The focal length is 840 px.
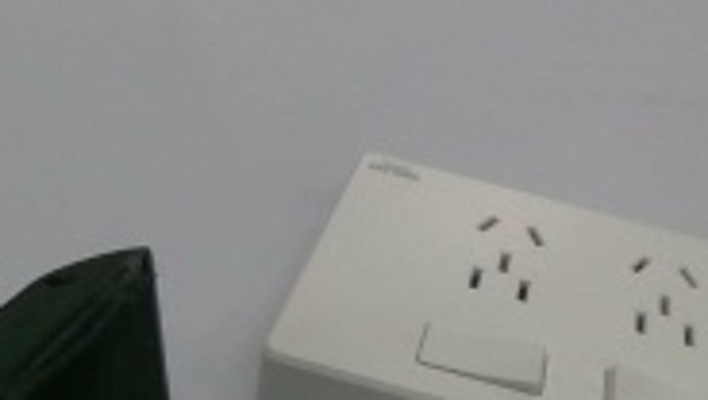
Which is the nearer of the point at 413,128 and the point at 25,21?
the point at 413,128

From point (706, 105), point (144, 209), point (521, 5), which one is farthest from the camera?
point (521, 5)

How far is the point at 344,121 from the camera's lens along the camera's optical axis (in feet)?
1.012

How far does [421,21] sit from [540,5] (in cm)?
7.1

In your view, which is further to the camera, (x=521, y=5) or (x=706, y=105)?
(x=521, y=5)

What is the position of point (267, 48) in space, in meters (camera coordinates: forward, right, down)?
(0.343, -0.033, -0.061)

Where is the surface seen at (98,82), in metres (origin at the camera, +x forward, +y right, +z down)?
(0.310, -0.090, -0.041)

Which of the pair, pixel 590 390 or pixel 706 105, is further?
pixel 706 105

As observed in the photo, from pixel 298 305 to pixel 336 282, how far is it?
0.013 m

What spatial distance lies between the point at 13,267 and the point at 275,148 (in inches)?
3.66

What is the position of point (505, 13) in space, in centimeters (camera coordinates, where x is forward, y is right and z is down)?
(39.8, 7.4, -8.9)

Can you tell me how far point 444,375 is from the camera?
0.614 feet

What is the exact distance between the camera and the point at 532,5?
1.345ft

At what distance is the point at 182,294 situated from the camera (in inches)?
9.15

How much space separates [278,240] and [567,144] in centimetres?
12.5

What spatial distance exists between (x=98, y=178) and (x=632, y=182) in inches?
7.23

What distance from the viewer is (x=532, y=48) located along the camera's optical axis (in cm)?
37.3

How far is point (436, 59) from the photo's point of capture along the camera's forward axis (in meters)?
0.353

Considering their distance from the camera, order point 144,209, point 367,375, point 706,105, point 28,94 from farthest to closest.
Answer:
point 706,105 > point 28,94 > point 144,209 > point 367,375

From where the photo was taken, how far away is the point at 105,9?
1.155ft

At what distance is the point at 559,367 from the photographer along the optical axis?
19.2 cm

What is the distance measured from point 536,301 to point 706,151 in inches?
6.10

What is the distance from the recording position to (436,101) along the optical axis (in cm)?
32.8
